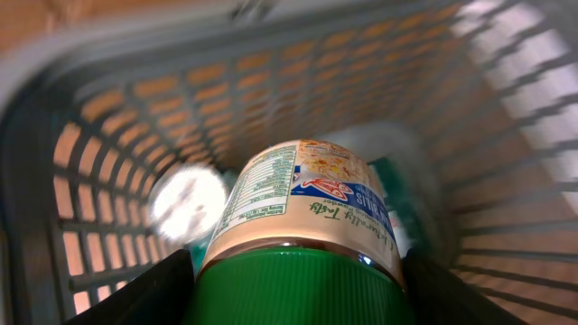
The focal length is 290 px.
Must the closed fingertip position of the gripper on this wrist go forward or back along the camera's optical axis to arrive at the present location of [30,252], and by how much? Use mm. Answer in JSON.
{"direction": "forward", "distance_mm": 44}

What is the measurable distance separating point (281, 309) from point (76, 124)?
19.7 centimetres

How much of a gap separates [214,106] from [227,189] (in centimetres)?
9.0

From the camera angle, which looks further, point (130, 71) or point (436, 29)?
point (436, 29)

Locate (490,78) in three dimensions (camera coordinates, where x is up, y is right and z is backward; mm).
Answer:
(89, 211, -307)

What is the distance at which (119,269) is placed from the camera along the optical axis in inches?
8.45

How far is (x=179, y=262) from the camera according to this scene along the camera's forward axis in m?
0.085

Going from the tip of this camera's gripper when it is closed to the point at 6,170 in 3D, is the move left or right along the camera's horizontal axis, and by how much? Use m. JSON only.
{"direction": "left", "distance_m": 0.135}

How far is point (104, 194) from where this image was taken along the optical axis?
0.738ft

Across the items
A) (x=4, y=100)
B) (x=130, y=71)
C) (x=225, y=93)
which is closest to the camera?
(x=4, y=100)

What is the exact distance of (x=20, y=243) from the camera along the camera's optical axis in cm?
13.5

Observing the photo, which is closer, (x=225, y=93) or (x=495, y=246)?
(x=225, y=93)

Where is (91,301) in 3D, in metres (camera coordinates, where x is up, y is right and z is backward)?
(-0.082, -0.118, -0.171)

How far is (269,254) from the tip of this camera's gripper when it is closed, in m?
0.028

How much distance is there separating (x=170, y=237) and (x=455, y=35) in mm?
348

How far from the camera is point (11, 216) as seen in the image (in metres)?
0.135

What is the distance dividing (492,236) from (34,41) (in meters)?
0.465

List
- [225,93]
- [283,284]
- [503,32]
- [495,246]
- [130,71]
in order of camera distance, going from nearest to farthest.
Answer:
1. [283,284]
2. [130,71]
3. [225,93]
4. [503,32]
5. [495,246]

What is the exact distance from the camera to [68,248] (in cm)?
16.7

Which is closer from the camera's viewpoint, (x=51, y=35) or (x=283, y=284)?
(x=283, y=284)

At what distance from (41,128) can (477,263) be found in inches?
17.66

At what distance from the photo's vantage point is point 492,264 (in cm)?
34.4

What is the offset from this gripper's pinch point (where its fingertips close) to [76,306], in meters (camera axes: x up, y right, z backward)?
(-0.044, -0.115, -0.062)

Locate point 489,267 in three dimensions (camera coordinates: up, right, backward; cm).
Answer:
(-12.5, 23.5, -34.5)

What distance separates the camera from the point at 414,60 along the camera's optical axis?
0.317 metres

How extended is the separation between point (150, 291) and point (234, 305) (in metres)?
0.021

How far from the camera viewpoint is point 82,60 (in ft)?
0.540
